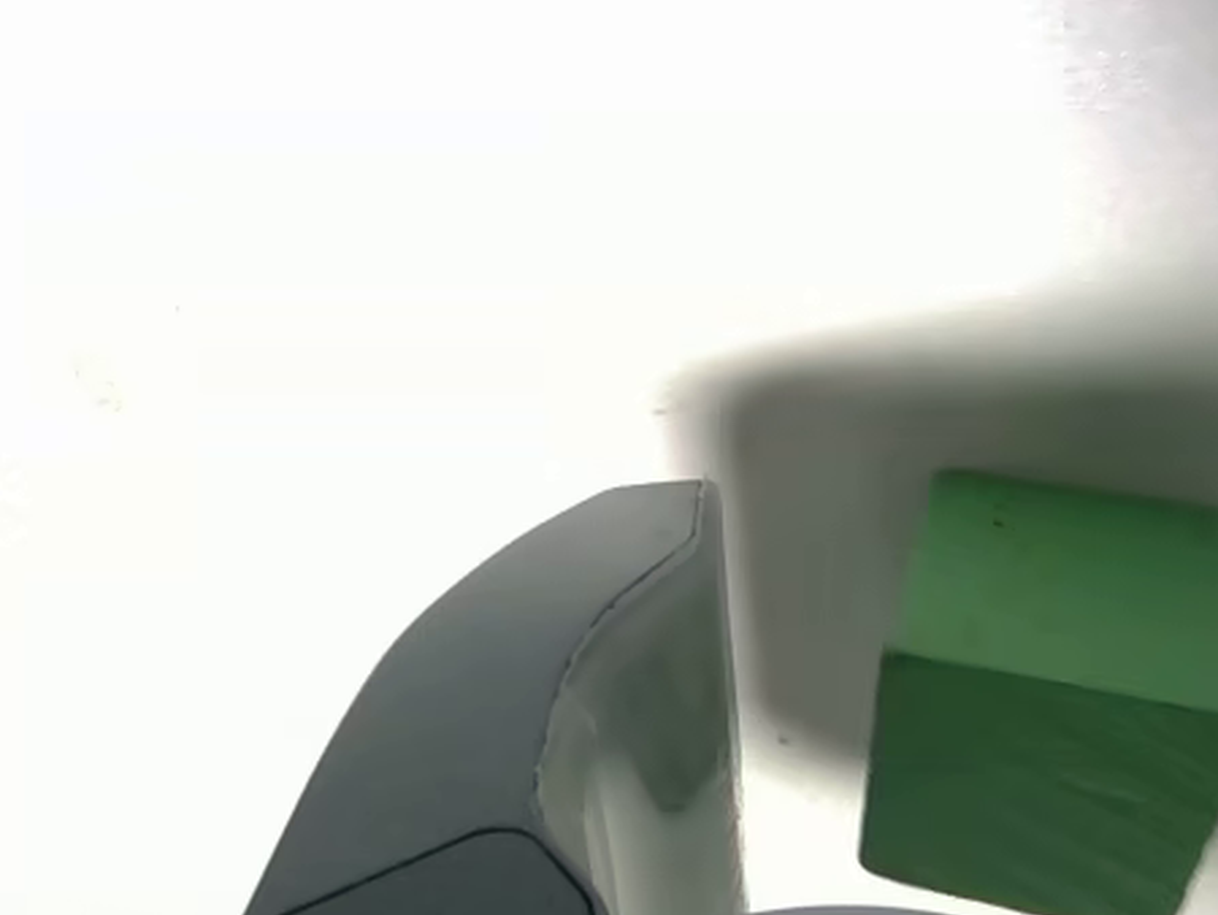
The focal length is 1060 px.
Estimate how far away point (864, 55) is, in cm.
11.6
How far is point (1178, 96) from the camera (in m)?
0.109
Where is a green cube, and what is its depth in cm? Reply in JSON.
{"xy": [1070, 688], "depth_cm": 11.0}
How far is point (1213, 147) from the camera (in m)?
0.111
